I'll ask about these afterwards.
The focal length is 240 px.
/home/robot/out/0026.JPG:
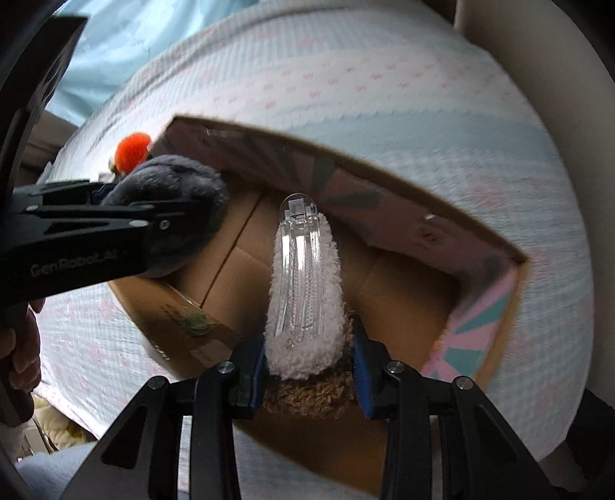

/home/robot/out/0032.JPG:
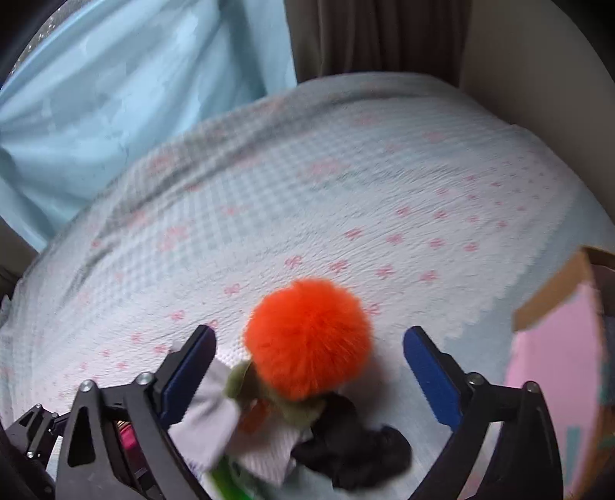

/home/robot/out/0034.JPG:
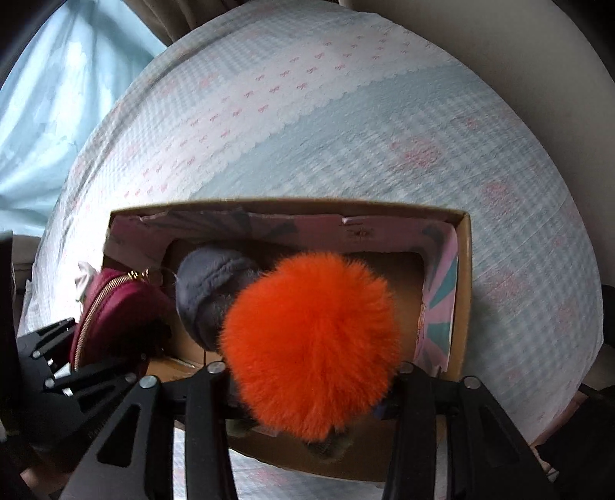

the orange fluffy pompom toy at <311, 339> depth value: 2.6 in.
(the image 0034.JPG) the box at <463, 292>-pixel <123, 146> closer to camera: The box at <463, 292>.
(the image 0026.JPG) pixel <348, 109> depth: 9.0 in.
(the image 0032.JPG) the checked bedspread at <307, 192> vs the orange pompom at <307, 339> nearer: The orange pompom.
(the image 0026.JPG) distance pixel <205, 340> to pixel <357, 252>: 5.3 in.
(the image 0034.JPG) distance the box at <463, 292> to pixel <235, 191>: 9.2 in.
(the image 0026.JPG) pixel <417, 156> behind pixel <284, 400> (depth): 4.7 in.
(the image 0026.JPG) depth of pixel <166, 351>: 4.5 in.
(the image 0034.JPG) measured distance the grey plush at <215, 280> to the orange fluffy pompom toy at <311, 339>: 4.5 in.
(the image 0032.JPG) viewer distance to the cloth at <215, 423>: 4.3 in.
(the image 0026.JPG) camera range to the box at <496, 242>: 3.8 in.
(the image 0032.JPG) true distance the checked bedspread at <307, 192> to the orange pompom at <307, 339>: 7.2 in.
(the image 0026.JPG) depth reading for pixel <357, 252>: 7.6 in.
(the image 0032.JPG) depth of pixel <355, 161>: 10.6 in.
